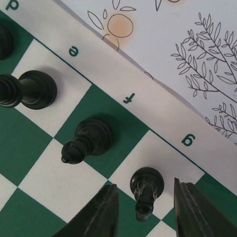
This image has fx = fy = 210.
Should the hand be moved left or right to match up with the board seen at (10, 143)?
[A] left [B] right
A
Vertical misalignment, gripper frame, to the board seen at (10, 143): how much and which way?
1.0 cm up
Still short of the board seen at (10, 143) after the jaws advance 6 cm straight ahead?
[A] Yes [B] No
B
